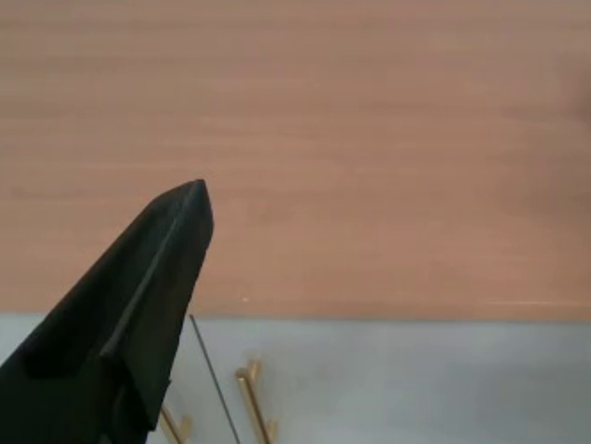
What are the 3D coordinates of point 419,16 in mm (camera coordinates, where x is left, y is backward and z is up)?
(-157, -721, 260)

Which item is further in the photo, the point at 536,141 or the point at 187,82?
the point at 187,82

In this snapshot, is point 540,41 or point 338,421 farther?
point 540,41

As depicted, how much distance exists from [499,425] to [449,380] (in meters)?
0.099

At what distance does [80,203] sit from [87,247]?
5.8 centimetres

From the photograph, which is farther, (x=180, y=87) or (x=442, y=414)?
(x=180, y=87)

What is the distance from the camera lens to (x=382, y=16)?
0.729m

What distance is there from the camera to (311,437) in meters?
0.537

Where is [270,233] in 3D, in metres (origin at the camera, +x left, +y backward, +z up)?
(0.018, -0.461, -0.009)

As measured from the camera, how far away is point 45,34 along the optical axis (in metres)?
0.779

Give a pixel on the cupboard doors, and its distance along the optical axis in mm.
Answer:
[405, 412], 488 mm

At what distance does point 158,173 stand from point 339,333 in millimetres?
232

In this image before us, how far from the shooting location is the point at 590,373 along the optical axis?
1.365ft

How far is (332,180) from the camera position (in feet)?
1.640

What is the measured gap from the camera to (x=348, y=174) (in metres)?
0.501

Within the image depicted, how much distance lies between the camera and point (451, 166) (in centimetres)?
49.5

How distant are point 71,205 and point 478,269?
33.9 centimetres

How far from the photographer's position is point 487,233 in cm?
43.1
